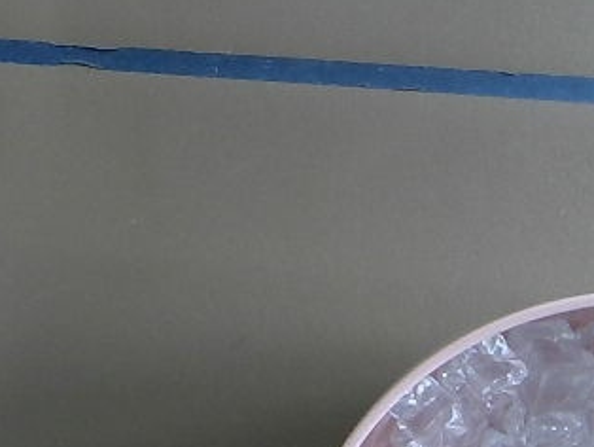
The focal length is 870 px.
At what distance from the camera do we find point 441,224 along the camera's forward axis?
1.149ft

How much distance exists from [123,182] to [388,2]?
129 millimetres

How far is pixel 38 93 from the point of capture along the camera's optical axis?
353 mm

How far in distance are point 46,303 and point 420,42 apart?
185 millimetres

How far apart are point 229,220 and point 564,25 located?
0.153 meters

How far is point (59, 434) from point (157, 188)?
0.108 m

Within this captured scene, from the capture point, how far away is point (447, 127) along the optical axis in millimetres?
349

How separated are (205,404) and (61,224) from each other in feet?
0.306

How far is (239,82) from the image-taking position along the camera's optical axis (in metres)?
0.350

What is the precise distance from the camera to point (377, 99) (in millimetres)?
349

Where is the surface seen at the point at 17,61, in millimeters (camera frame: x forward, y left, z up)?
(353, 116, 67)

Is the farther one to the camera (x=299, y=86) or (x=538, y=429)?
(x=299, y=86)

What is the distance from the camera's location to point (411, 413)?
0.299 metres

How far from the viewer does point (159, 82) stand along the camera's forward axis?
35.1 cm

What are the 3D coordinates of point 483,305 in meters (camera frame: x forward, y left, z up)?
(0.351, -0.072, -0.032)

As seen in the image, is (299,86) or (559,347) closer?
(559,347)

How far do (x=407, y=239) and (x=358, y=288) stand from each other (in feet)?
0.090

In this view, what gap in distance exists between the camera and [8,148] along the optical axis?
35.4 centimetres

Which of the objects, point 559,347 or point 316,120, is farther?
point 316,120

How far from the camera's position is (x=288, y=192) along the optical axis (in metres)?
0.352

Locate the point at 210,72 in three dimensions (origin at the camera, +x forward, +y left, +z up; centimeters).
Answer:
(35.1, 3.5, 6.1)
